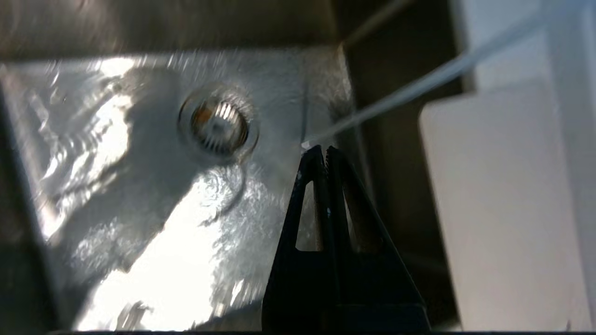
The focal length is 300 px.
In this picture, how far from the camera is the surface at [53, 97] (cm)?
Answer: 38.6 cm
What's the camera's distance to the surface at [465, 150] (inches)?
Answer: 12.2 in
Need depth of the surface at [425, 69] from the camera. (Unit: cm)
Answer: 38.0 cm
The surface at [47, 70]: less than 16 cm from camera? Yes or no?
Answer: no
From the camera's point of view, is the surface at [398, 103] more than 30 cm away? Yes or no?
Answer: yes
